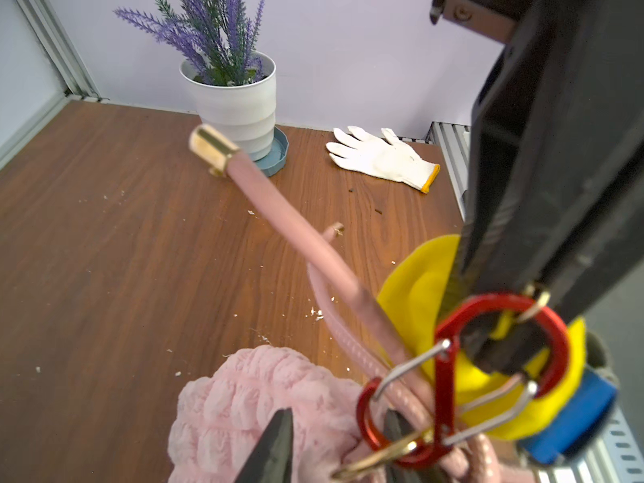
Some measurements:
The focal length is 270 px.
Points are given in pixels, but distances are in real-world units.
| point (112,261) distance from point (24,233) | 134 millimetres |
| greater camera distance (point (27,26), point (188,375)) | Point (27,26) |
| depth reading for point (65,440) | 246 millimetres |
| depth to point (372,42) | 470 millimetres |
